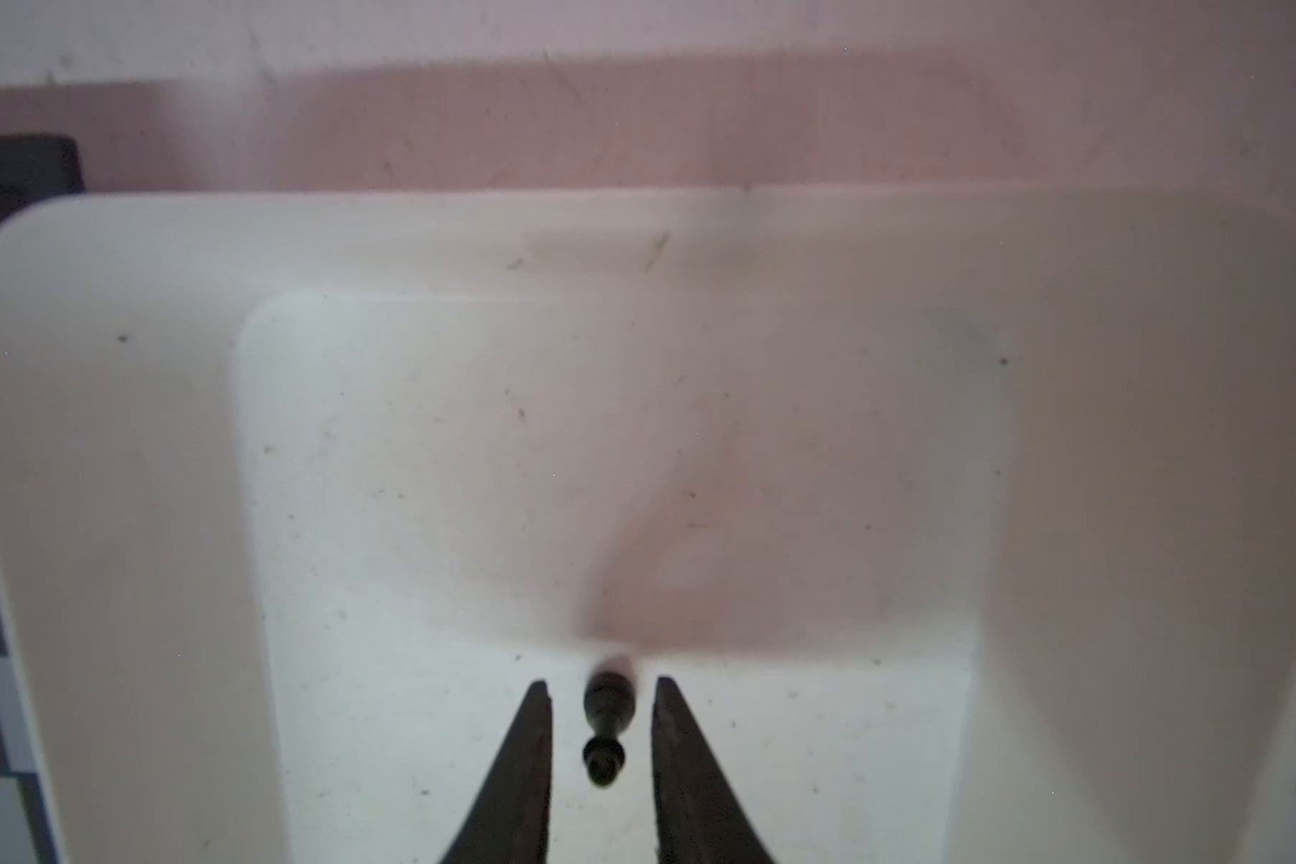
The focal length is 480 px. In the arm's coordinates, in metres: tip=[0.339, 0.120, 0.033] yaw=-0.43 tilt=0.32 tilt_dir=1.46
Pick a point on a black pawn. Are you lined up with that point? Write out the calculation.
Black pawn: pixel (605, 718)
Going straight down, the gripper lands at: (599, 648)
Gap right in the image ~ 0.002 m
Gap up in the image ~ -0.008 m
Image right, in the arm's axes = (cos(yaw), sin(yaw)) = (cos(-0.43), sin(-0.43)) = (0.909, -0.417)
Image up, in the arm's axes = (-sin(yaw), cos(yaw)) = (0.417, 0.909)
Move = gap right * image right + gap up * image up = 0.002 * (0.909, -0.417) + (-0.008) * (0.417, 0.909) = (-0.002, -0.008) m
Goal = tip + move = (0.339, 0.120) + (-0.002, -0.008) = (0.337, 0.112) m
Distance to move = sqrt((-0.002)**2 + (-0.008)**2) = 0.008 m
Lined up (within 0.02 m)? 0.008 < 0.02, so yes
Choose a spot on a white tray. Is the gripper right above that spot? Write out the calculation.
White tray: pixel (118, 448)
Going straight down, the gripper lands at: (599, 648)
Gap right in the image ~ -0.087 m
Gap up in the image ~ 0.047 m
Image right, in the arm's axes = (cos(yaw), sin(yaw)) = (cos(-0.43), sin(-0.43)) = (0.909, -0.417)
Image up, in the arm's axes = (-sin(yaw), cos(yaw)) = (0.417, 0.909)
Move = gap right * image right + gap up * image up = -0.087 * (0.909, -0.417) + 0.047 * (0.417, 0.909) = (-0.059, 0.079) m
Goal = tip + move = (0.339, 0.120) + (-0.059, 0.079) = (0.280, 0.199) m
Distance to move = sqrt((-0.059)**2 + 0.079**2) = 0.099 m
Lined up (within 0.02 m)? 0.099 >= 0.02, so no
